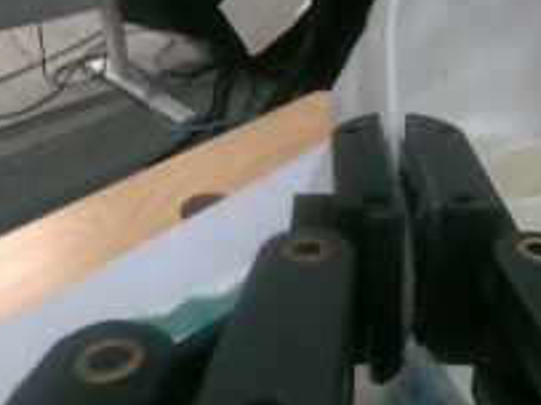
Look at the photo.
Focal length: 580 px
Query: How far is the spot at pixel x=43, y=49 from where the picture was taken?
Result: 2.15m.
Query: From this vantage point, how far off is the spot at pixel x=521, y=113?
Result: 0.23m.
Query: From where the camera stands, is the spot at pixel x=57, y=126 or the spot at pixel x=278, y=310 closer?
Result: The spot at pixel x=278, y=310.
Query: Of the spot at pixel x=347, y=25 and the spot at pixel x=49, y=107, which is a longer way from the camera?
Result: The spot at pixel x=49, y=107.
Query: How far from the spot at pixel x=278, y=310 is the spot at pixel x=347, y=25?
Result: 1.57m.
